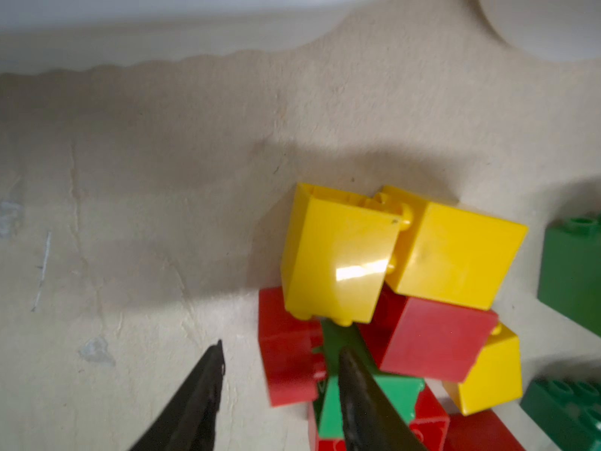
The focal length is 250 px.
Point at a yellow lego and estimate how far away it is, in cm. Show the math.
Pixel: (491, 386)
Edges: (460, 411), (519, 350)
Apparent size = sqrt((519 - 460)**2 + (411 - 350)**2) = 85 px
True size ~ 4.2 cm
Distance from the camera = focal length * true size / apparent size = 250 * 4.2 / 85 = 12.4 cm
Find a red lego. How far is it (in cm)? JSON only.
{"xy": [424, 337], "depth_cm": 9.9}
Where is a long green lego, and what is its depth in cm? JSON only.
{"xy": [401, 387], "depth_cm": 10.5}
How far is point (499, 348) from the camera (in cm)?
12.2
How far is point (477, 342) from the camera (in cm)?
10.0
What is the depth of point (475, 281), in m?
0.09
